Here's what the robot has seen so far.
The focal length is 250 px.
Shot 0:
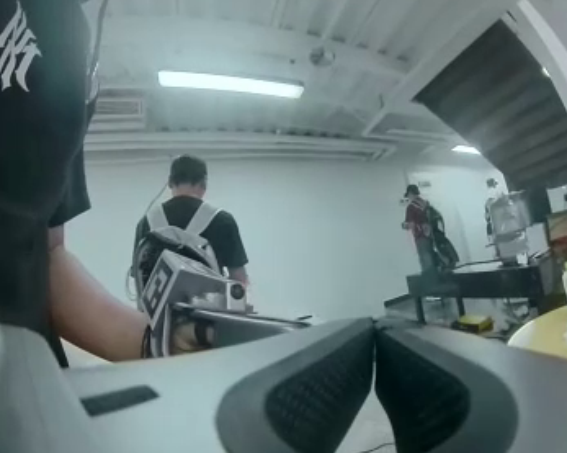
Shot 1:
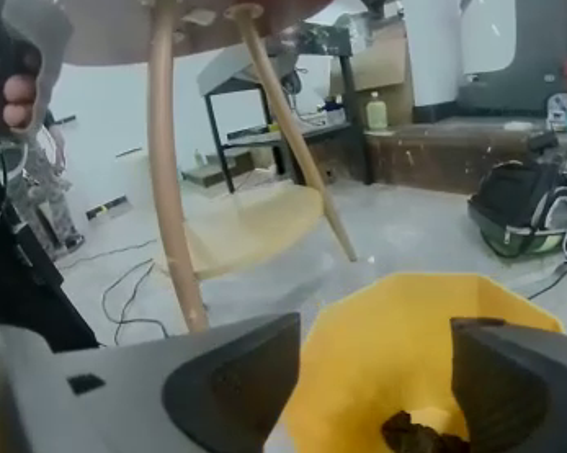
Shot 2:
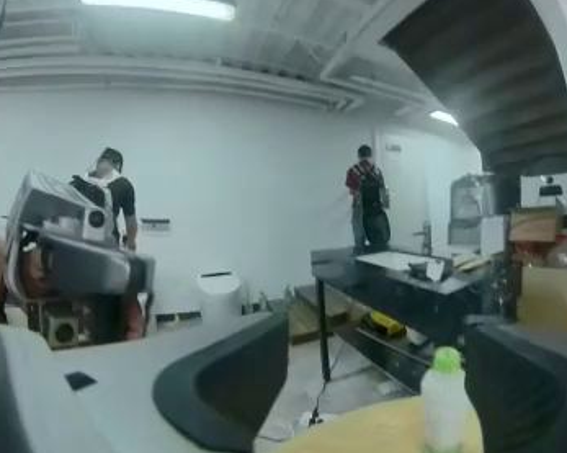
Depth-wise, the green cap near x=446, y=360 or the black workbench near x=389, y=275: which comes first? the green cap
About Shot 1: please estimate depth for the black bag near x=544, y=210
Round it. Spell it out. one foot
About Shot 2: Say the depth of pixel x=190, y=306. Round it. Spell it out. nine feet
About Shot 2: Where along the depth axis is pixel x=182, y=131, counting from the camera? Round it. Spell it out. eight feet
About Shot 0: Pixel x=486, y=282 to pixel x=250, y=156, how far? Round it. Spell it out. nine feet
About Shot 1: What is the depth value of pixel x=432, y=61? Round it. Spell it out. three feet
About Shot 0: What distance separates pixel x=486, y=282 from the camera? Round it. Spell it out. three feet
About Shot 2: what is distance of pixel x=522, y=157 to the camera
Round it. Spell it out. six feet
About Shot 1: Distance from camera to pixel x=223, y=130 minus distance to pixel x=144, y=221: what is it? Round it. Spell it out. four feet
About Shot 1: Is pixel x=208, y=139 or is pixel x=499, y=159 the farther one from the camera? pixel x=208, y=139
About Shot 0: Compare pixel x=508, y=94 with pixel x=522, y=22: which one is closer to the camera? pixel x=522, y=22
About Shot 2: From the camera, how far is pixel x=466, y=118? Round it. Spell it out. six feet
